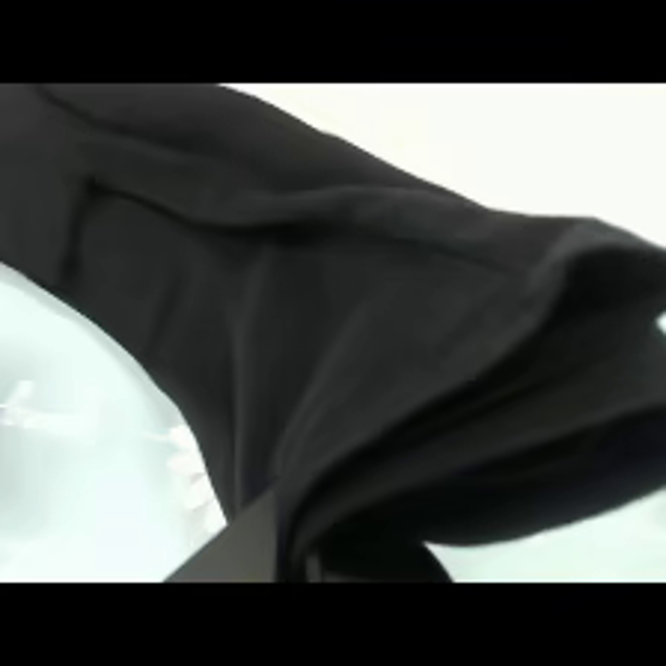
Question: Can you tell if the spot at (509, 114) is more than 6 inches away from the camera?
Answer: Yes

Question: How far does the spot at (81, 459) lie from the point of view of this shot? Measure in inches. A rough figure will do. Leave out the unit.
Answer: 20

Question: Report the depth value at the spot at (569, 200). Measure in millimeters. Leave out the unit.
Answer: 338

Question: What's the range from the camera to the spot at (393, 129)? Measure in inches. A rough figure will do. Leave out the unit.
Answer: 15

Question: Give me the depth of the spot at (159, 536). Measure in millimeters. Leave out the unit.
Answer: 491

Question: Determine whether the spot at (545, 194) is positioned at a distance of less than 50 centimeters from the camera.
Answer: Yes

